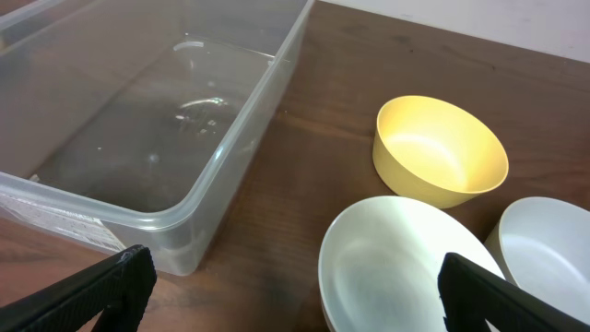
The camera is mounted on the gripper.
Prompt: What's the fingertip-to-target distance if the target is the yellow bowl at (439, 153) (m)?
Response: 0.28 m

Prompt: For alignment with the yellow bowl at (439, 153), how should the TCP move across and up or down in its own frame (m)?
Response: 0.16 m right, then 0.05 m down

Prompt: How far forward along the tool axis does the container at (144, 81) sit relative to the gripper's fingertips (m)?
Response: 0.26 m

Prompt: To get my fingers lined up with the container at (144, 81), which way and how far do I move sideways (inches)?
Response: 7 in left

